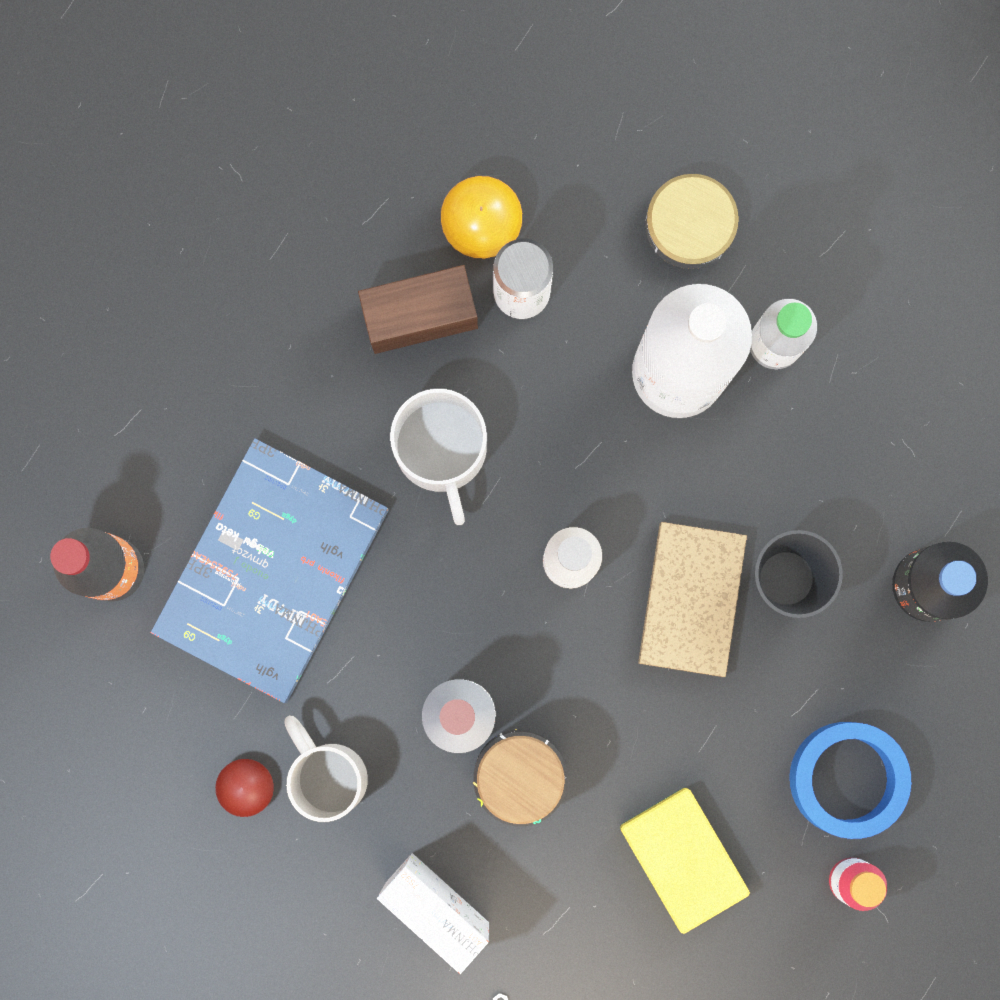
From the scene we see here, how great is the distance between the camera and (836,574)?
2.165m

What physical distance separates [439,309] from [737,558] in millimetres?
358

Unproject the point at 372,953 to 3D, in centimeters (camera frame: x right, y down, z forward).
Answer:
(-11.8, 41.8, 222.6)

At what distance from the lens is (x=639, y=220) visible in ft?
7.475

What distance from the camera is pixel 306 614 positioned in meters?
2.220

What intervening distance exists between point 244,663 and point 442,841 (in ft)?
0.809

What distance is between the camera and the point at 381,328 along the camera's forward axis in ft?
7.199

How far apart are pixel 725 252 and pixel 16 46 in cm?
70.0

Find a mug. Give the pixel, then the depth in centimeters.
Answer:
(323,777), 223.4 centimeters

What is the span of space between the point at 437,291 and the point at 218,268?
0.736 ft

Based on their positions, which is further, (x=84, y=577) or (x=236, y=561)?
(x=236, y=561)

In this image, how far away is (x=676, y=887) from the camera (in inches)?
86.48

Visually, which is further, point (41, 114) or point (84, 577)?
point (41, 114)

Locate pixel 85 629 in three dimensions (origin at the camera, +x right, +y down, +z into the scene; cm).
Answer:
(-38.6, 12.1, 224.8)

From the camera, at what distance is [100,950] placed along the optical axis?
7.303ft

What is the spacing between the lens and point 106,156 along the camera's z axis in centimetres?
228.3

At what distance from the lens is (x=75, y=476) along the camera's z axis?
2259mm

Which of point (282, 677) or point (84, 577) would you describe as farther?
point (282, 677)
